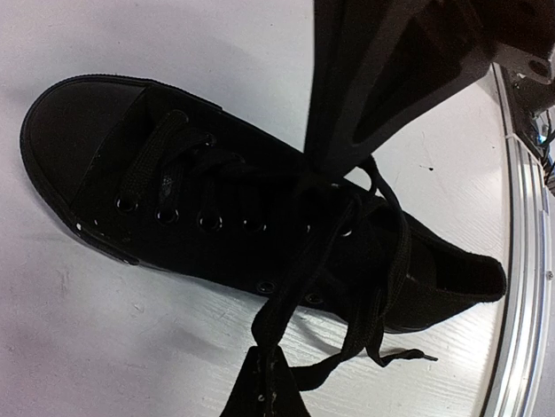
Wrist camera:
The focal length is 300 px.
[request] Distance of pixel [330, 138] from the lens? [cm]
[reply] Close to 9.4 cm.
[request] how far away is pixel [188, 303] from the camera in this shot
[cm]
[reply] Its depth is about 14.1 cm.
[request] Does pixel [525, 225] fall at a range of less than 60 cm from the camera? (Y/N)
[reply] Y
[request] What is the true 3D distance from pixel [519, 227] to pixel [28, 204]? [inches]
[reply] They're about 16.3 in apart.
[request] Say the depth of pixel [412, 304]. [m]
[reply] Its depth is about 0.123 m.
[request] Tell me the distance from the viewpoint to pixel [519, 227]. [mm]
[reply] Depth: 254 mm.
